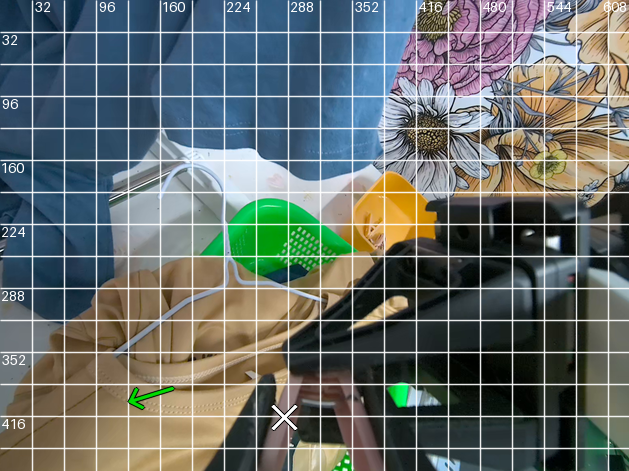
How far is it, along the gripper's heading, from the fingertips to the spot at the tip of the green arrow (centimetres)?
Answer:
about 4.9 centimetres
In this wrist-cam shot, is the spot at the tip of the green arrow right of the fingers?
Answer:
no
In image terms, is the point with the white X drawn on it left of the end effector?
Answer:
yes
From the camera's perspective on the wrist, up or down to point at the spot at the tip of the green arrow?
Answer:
down
